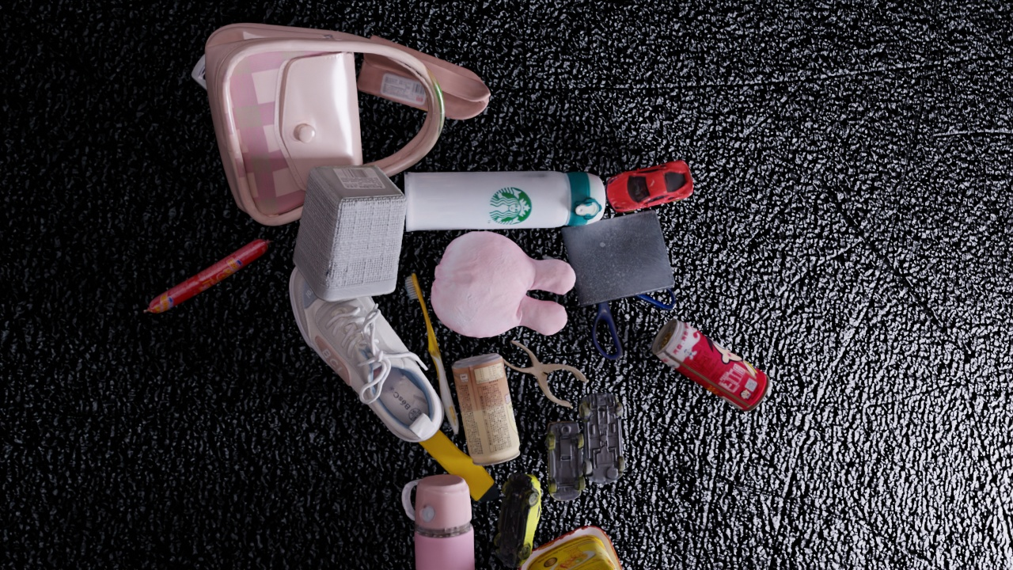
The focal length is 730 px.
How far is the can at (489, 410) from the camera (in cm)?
81.7
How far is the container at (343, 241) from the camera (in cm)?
75.2
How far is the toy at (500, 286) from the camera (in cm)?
82.6
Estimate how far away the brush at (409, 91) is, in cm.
81.1
